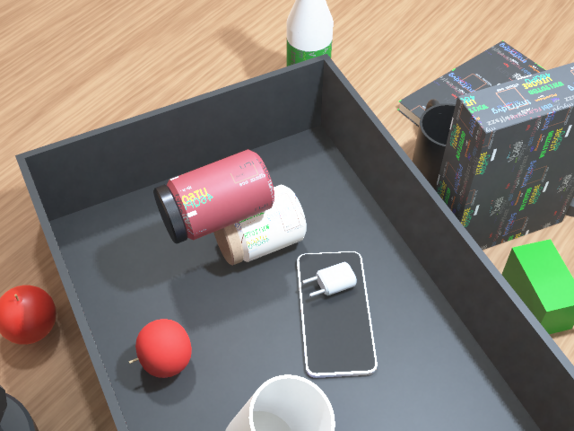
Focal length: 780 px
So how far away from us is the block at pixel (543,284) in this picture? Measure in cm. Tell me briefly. 86 centimeters from the camera.
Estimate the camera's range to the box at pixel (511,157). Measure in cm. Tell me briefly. I'd estimate 82 centimeters.
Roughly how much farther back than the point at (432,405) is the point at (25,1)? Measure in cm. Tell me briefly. By about 43 centimeters.
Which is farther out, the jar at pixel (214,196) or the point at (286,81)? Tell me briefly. Farther: the point at (286,81)
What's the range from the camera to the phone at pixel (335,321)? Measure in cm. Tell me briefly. Close to 88 centimeters.
